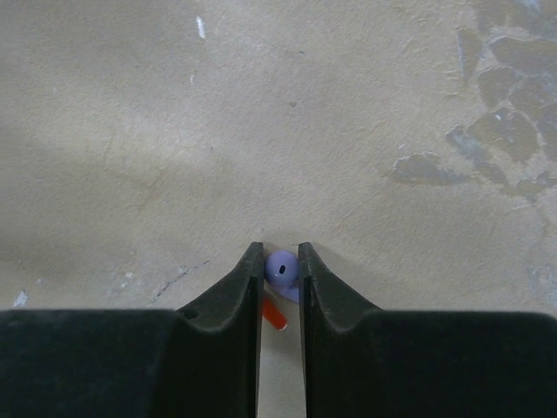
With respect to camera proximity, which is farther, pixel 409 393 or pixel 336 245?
pixel 336 245

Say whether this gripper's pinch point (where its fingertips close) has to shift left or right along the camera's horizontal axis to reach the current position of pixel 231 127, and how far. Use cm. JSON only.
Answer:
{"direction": "left", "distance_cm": 2.3}

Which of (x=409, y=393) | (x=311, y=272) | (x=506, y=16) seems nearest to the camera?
(x=409, y=393)

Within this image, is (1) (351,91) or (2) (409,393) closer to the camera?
(2) (409,393)

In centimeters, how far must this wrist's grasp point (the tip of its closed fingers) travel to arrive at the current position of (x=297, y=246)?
0.8

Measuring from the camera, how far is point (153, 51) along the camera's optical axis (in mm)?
152

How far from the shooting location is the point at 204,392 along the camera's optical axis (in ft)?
0.16

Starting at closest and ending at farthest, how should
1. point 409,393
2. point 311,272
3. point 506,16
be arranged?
point 409,393
point 311,272
point 506,16

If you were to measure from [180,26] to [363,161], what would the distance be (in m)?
0.10

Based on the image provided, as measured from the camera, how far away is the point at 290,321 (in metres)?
0.15

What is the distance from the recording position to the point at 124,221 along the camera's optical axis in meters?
0.16

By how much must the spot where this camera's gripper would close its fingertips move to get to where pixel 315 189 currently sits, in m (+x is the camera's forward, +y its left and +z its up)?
(0.002, -0.015, 0.027)

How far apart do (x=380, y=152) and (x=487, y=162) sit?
0.05 metres

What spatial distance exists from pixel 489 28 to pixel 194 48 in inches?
5.07

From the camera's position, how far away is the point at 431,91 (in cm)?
14.8

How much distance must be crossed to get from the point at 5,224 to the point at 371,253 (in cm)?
17.0

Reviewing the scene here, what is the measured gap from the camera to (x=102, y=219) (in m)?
0.16

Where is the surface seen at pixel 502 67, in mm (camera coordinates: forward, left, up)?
(146, -94, 63)

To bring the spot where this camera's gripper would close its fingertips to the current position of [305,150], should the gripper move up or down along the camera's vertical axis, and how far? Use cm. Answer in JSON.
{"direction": "up", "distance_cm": 4.4}

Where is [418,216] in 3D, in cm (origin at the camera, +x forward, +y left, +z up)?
(15.1, -5.9, -0.1)

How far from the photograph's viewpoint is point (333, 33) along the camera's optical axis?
148mm

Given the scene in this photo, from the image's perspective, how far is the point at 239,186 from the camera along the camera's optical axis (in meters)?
0.15

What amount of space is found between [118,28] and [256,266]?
126mm

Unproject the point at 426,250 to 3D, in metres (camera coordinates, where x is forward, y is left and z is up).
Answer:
(0.151, -0.063, -0.016)

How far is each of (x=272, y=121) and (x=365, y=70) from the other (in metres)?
0.05

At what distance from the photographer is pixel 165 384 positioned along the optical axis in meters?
0.03

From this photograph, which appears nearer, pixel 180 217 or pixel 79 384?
pixel 79 384
